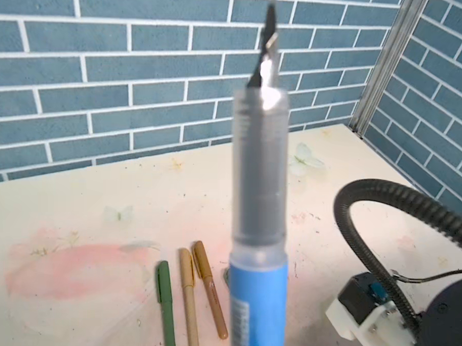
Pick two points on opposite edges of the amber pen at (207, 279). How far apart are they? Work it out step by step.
Actual size ≈ 13.4 cm
Edges: (196, 242), (225, 339)
Size in the image = √((225 - 196)² + (339 - 242)²) = 101 px
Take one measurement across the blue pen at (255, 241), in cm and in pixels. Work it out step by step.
Actual size ≈ 1.0 cm
Edges: (232, 242), (285, 241)
Size in the image = √((285 - 232)² + (242 - 241)²) = 53 px
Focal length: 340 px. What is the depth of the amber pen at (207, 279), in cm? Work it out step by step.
Depth = focal length × actual size / size in the image = 340 × 13.4 / 101 = 45.1 cm
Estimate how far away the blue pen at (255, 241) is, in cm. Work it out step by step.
Depth = focal length × actual size / size in the image = 340 × 1.0 / 53 = 6.4 cm
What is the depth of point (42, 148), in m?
0.52
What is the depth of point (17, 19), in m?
0.40
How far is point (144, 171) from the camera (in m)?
0.59
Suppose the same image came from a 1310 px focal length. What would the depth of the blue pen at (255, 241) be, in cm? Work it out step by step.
Depth = focal length × actual size / size in the image = 1310 × 1.0 / 53 = 24.7 cm
